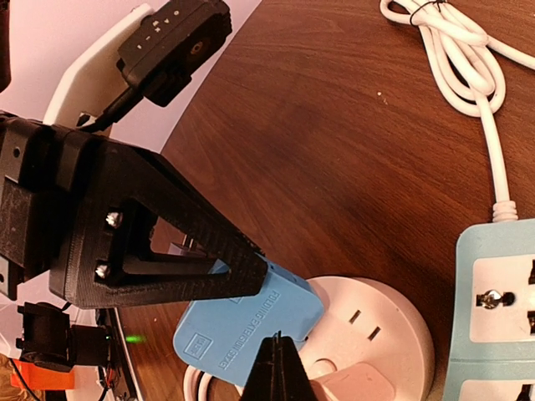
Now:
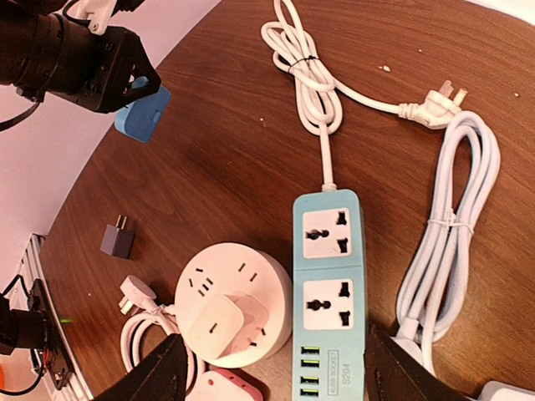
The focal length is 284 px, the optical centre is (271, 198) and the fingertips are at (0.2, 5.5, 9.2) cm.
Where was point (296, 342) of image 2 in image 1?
out of view
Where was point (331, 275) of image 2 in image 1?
[511, 372]
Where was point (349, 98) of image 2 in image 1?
[506, 60]
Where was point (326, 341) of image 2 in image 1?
out of view
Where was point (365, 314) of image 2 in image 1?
out of view
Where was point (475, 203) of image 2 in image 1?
out of view
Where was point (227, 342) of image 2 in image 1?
out of view
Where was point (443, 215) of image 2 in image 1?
out of view
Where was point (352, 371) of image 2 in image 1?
out of view
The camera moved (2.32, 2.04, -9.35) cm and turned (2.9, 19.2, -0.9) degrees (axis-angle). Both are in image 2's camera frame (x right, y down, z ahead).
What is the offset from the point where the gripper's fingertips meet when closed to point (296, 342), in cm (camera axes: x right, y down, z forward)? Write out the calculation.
In image 1: out of view, so can't triangulate
Depth by eye ≈ 17.6 cm
Right of the camera ≈ 1.7 cm
Down from the camera ≈ 9.8 cm
Offset = (right, down, depth) - fingertips = (1.7, 9.8, 17.6) - (0.2, 5.5, 9.2) = (1.5, 4.3, 8.4) cm
Would the fingertips close on that exact spot? no
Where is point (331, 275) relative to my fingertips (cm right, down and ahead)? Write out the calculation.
In image 1: (511, 372)
Lens distortion: too large to triangulate
Depth by eye ≈ 18.3 cm
Right of the camera ≈ 4.0 cm
Down from the camera ≈ 5.1 cm
Offset = (right, down, depth) - fingertips = (4.0, 5.1, 18.3) - (0.2, 5.5, 9.2) = (3.8, -0.4, 9.1) cm
Would the fingertips close on that exact spot? no
